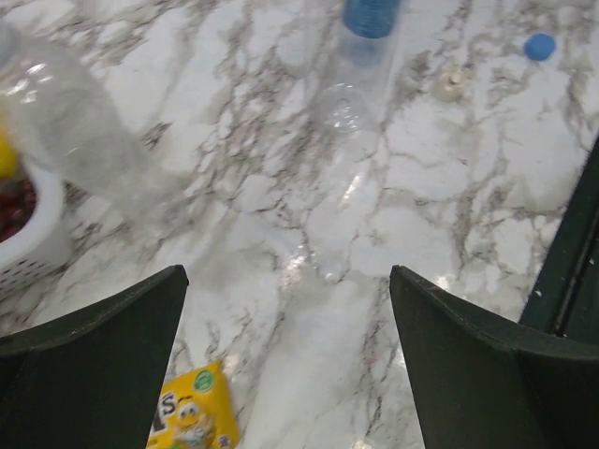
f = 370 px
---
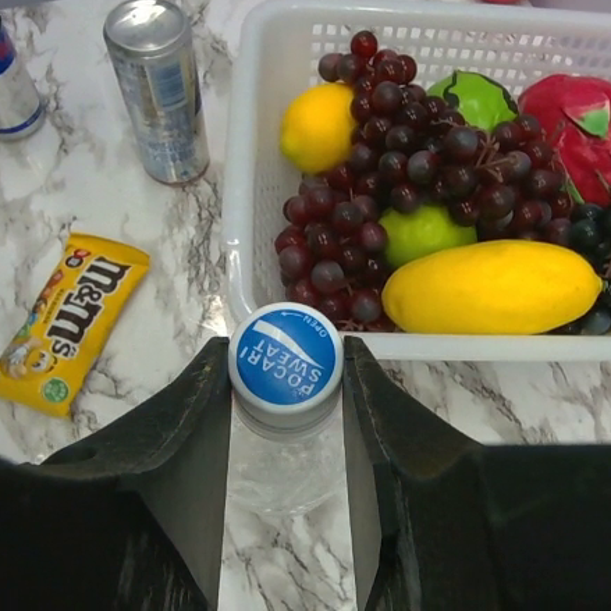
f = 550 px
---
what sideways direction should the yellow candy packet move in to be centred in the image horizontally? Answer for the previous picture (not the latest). right
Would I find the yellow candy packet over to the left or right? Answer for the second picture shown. left
